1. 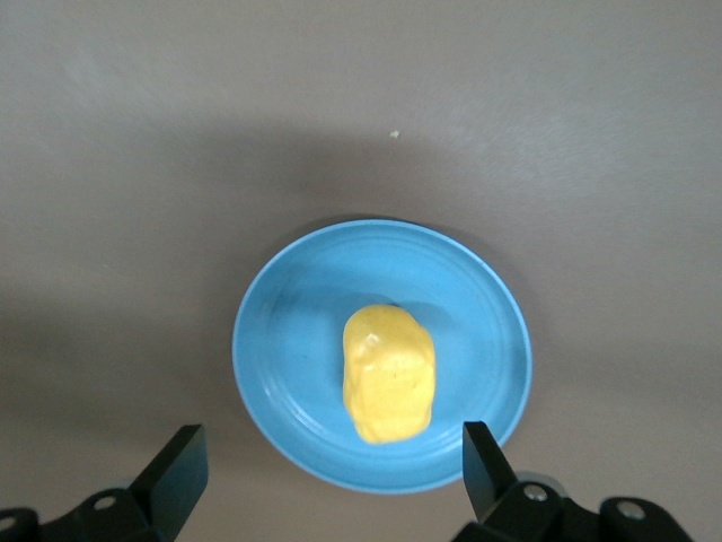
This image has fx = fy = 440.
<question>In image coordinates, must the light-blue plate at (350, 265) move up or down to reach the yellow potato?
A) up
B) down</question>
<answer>B) down</answer>
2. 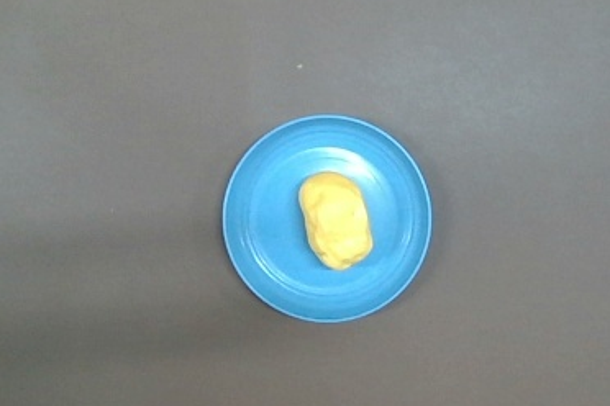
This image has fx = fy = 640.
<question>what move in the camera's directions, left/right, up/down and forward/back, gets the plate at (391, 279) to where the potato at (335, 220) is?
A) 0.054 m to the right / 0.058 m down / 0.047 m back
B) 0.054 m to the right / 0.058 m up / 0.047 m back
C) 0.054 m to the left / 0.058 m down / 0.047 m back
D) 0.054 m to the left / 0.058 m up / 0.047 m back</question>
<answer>D) 0.054 m to the left / 0.058 m up / 0.047 m back</answer>
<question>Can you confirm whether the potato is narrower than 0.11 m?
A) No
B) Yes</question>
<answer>B) Yes</answer>
